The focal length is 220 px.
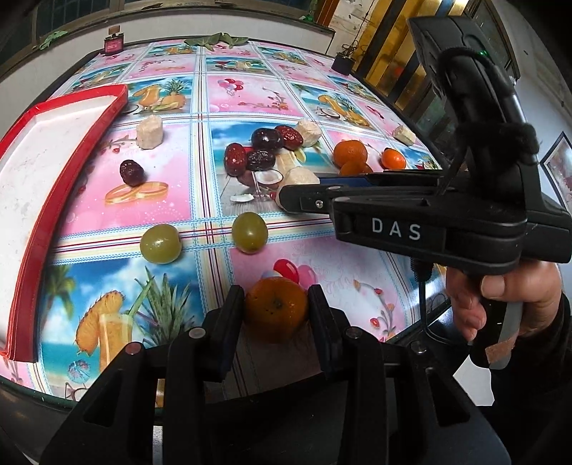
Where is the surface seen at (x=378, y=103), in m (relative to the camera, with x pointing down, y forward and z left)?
(-0.324, 0.430, -0.256)

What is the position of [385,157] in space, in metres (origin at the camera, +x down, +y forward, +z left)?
(-0.097, 0.243, -0.140)

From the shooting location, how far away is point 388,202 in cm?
7.5

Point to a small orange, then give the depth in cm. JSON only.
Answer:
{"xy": [276, 313], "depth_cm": 10.1}

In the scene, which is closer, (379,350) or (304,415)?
(379,350)

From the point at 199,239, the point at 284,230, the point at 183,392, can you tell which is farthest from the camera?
the point at 284,230

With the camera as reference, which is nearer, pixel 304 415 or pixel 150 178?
pixel 304 415

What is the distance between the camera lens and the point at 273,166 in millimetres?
186

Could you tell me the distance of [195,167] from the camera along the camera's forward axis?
0.561 feet

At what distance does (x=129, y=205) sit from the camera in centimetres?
13.7

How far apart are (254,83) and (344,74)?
393 millimetres

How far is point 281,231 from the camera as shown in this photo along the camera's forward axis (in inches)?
6.28

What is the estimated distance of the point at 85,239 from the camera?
11.3cm

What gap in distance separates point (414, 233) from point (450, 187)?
42 millimetres

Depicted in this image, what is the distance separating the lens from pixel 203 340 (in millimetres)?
71

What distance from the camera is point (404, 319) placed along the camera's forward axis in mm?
148

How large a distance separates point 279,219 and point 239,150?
6.5 cm

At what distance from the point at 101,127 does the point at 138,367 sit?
0.212 metres
